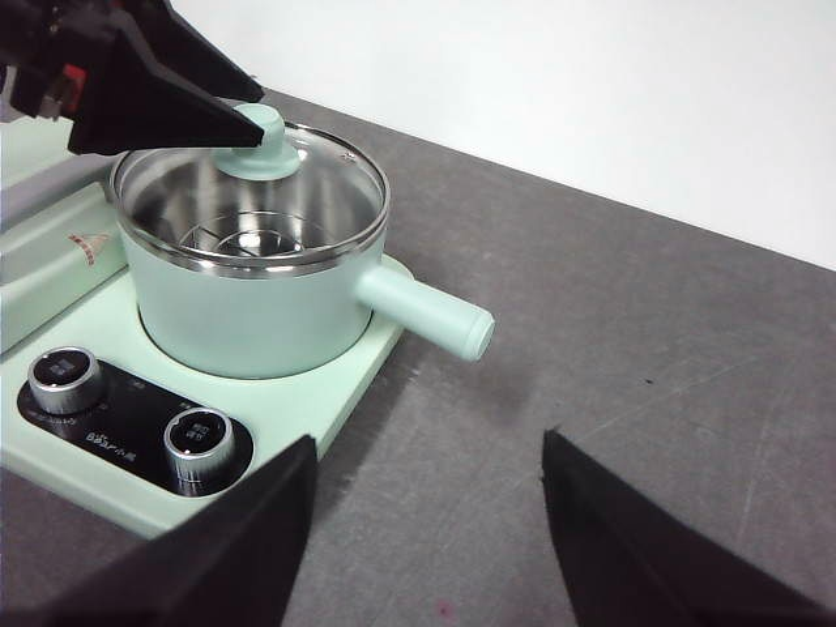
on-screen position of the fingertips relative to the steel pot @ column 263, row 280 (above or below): below
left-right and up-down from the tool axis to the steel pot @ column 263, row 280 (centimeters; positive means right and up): -8.6, -2.3
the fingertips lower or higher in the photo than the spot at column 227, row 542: higher
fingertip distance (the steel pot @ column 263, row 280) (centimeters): 20.6
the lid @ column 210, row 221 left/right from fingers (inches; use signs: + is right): -5.8
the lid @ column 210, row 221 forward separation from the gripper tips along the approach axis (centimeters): 29.0
